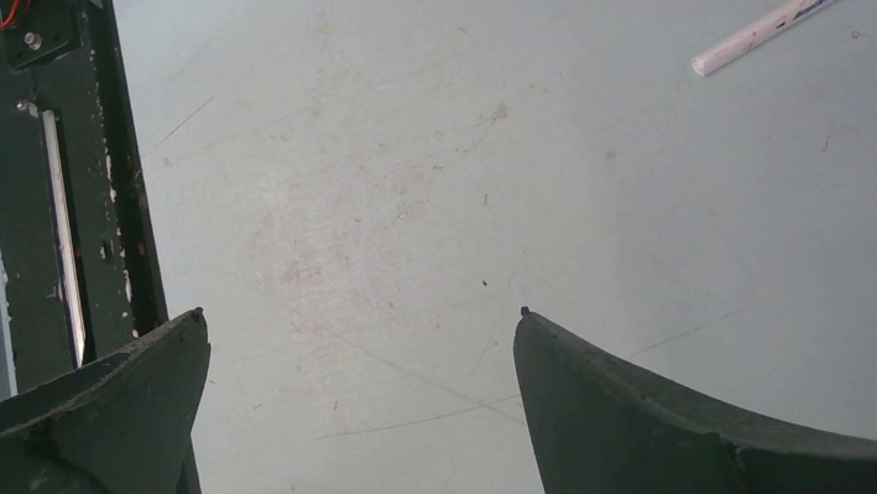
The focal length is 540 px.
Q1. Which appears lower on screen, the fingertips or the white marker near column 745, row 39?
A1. the fingertips

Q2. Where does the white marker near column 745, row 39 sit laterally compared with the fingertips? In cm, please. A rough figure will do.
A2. right: 22 cm

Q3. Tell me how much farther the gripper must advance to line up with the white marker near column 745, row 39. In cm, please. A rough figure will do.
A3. about 21 cm

